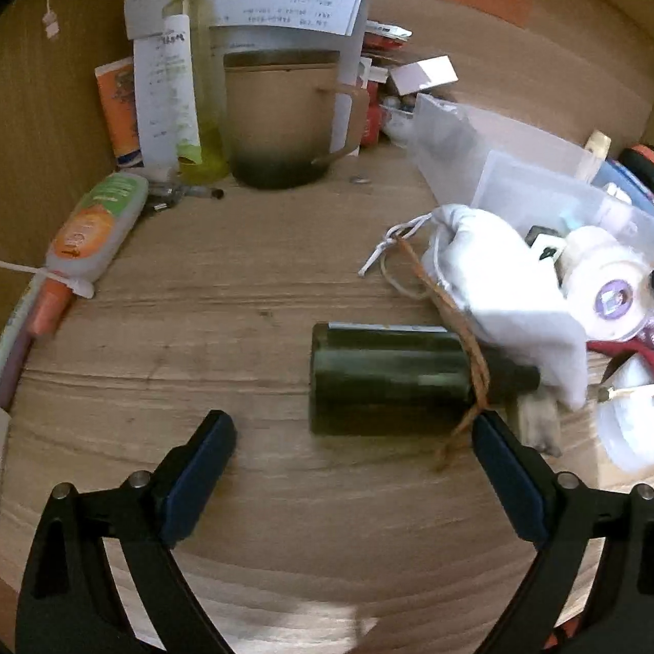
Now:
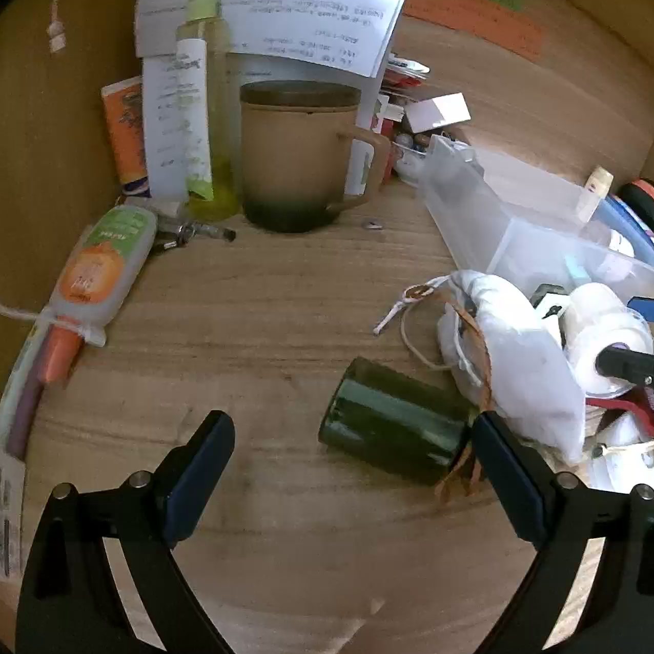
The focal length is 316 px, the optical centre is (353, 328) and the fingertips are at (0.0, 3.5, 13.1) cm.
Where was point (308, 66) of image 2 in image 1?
[287, 32]
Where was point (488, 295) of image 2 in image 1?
[469, 220]
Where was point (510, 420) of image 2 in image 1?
[499, 349]
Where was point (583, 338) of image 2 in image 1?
[580, 273]
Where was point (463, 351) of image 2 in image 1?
[442, 274]
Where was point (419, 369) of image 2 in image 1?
[401, 304]
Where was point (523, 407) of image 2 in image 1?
[513, 334]
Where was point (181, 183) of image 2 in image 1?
[172, 152]
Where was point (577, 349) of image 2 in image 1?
[574, 285]
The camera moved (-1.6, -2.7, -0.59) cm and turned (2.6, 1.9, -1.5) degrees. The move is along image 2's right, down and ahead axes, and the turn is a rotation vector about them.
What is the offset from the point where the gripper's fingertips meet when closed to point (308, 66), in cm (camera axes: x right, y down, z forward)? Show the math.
In image 1: (287, 32)
Lens distortion: too large to triangulate
Depth by eye ~ 19.1 cm
Right of the camera ~ -3.7 cm
Down from the camera ~ -21.5 cm
From the fingertips = (right, down, depth) - fingertips = (-3.7, -21.5, 19.1) - (0.0, 3.5, 13.1) = (-3.7, -25.0, 6.0) cm
Between the fingers? no
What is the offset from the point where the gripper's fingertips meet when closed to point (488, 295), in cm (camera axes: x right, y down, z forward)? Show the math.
In image 1: (469, 220)
Lens distortion: too large to triangulate
Depth by eye ~ 14.7 cm
Right of the camera ~ 6.8 cm
Down from the camera ~ -1.6 cm
From the fingertips = (right, down, depth) - fingertips = (6.8, -1.6, 14.7) - (0.0, 3.5, 13.1) = (6.8, -5.1, 1.6) cm
Between the fingers? no
